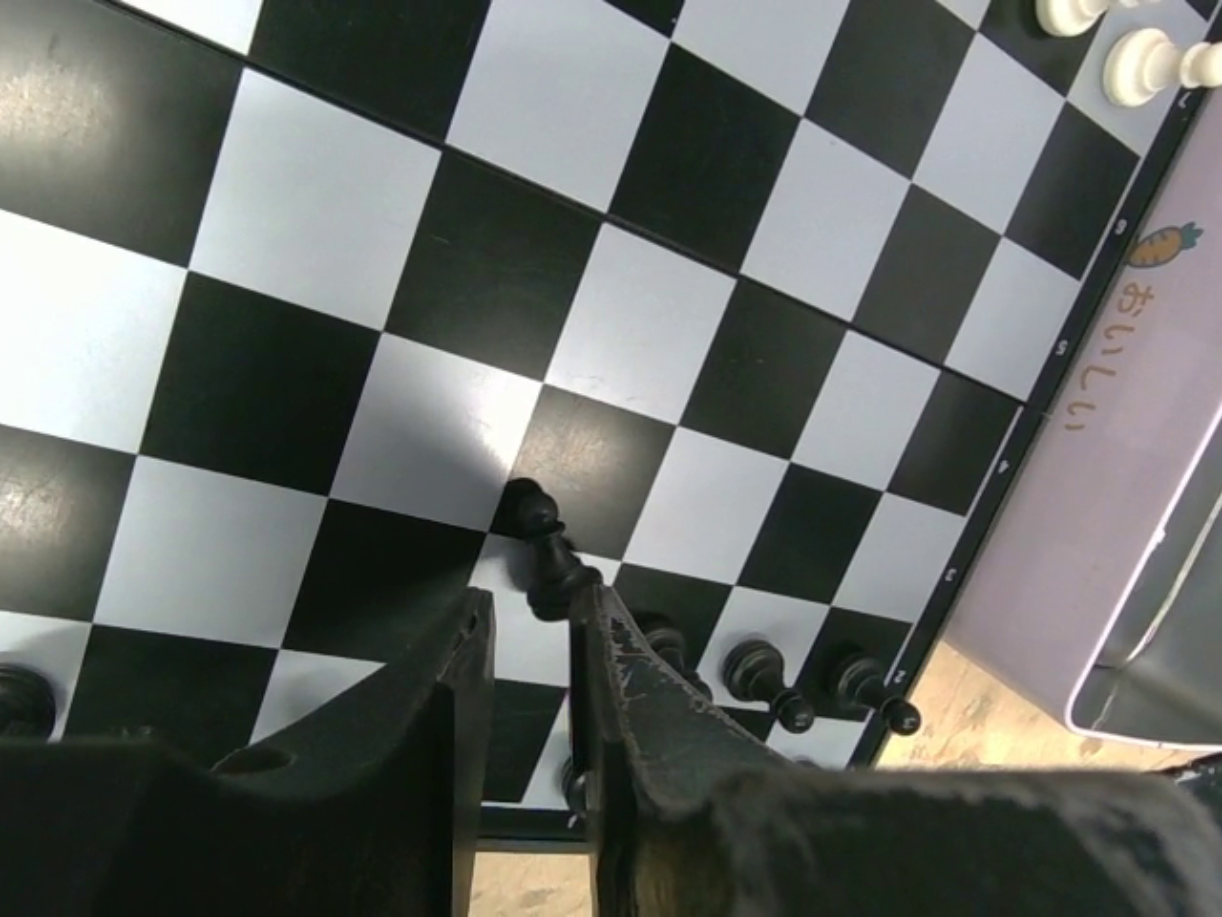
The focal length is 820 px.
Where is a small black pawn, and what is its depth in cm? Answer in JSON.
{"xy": [751, 669], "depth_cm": 19.5}
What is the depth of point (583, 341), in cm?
15.6
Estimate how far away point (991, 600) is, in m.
0.222
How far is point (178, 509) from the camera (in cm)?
13.8
